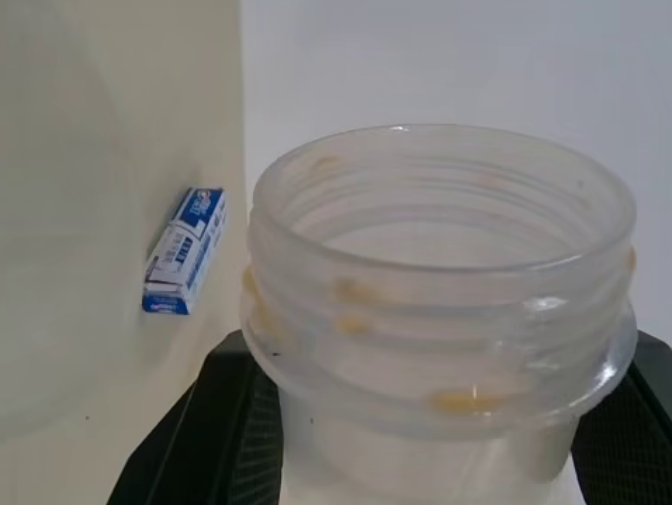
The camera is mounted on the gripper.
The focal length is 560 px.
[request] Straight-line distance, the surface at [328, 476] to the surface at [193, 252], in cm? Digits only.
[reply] 40.1
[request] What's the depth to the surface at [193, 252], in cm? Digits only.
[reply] 46.3
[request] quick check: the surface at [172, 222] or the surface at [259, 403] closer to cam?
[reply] surface at [259, 403]
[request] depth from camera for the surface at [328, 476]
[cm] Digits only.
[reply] 8.0
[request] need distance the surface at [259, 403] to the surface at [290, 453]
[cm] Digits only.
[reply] 1.5
